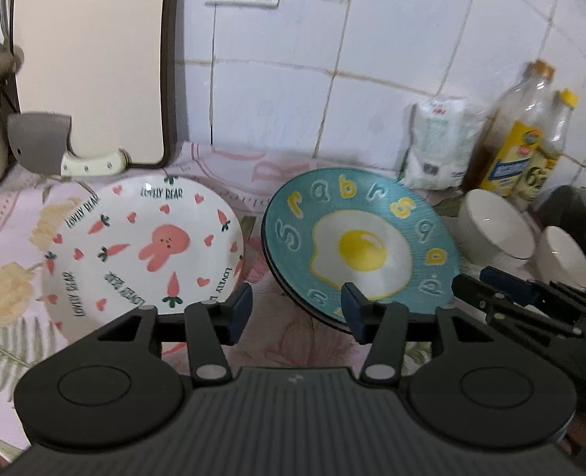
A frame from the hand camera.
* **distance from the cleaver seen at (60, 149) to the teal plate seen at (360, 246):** 41.5 cm
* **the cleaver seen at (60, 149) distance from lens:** 28.9 cm
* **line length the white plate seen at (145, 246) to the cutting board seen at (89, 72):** 23.3 cm
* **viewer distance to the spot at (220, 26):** 26.1 cm
